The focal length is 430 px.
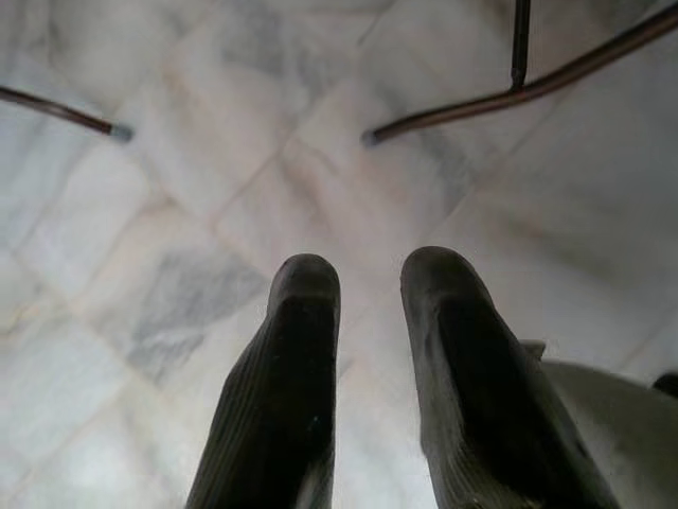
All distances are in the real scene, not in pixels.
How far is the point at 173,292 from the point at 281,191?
23.4cm

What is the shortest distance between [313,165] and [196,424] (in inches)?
17.26

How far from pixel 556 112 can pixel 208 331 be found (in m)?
0.643

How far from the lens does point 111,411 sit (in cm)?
68.3

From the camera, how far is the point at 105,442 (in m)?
0.680

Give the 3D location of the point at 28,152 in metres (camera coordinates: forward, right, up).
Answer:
(0.804, -0.574, 0.190)

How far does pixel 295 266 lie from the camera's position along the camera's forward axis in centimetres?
9.9

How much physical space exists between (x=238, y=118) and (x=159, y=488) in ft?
1.961

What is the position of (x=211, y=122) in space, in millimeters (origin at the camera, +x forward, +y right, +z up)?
(737, -216, 225)

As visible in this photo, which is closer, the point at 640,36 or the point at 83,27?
the point at 640,36

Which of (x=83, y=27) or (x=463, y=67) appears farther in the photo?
(x=83, y=27)

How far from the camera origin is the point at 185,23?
31.23 inches

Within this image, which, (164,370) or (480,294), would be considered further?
(164,370)

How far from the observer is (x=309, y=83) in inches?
28.10

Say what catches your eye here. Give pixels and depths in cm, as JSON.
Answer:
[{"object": "tiled floor", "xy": [159, 211], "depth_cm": 71.8}]

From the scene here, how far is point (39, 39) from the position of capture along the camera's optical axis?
2.734 ft

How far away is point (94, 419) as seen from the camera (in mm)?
686

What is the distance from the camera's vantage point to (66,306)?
0.717m
